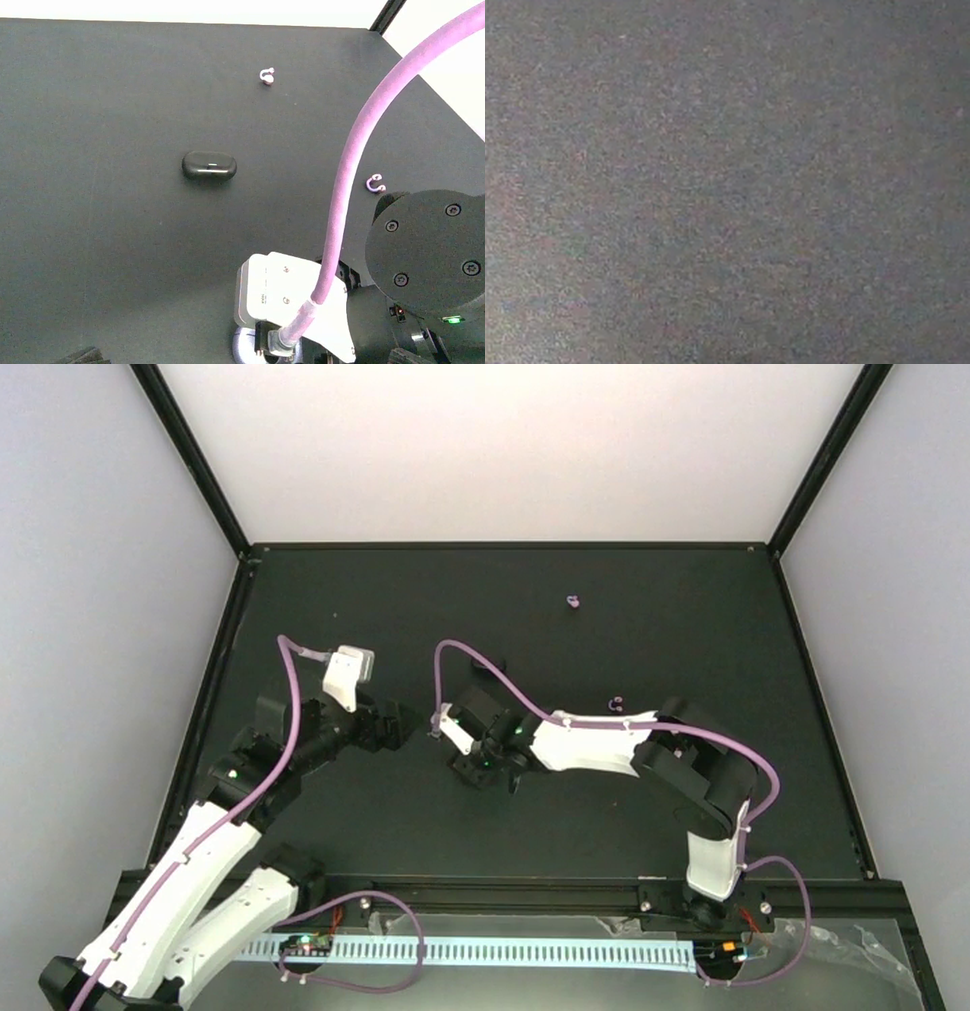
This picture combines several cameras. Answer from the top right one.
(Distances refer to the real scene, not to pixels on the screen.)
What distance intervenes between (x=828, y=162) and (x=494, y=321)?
5.5 centimetres

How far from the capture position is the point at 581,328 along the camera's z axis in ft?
0.370

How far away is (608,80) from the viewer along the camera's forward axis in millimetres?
121

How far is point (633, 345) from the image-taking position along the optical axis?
0.113 metres

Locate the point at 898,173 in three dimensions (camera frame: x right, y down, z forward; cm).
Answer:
(2.5, -0.1, 12.1)

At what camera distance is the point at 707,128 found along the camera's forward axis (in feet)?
0.394

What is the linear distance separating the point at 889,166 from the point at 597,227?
4.5 centimetres

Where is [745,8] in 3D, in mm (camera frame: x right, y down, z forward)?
(2, -26, 124)

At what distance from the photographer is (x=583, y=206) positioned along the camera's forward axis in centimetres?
11.6

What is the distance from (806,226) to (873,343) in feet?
0.065

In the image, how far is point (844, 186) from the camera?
12.0 cm

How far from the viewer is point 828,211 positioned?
0.389 feet

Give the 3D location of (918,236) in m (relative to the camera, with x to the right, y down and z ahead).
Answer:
(0.028, 0.008, 0.119)

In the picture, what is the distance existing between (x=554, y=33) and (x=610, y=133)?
0.018 m

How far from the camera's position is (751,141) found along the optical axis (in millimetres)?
120

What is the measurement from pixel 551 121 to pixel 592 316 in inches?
1.19

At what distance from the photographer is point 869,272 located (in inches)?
4.62
